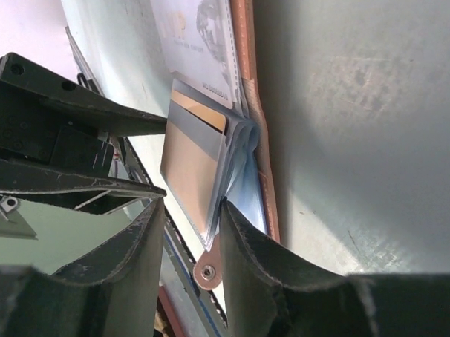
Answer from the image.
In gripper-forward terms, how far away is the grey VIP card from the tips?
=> 55 millimetres.
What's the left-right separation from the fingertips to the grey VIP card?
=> 1 millimetre to the right.
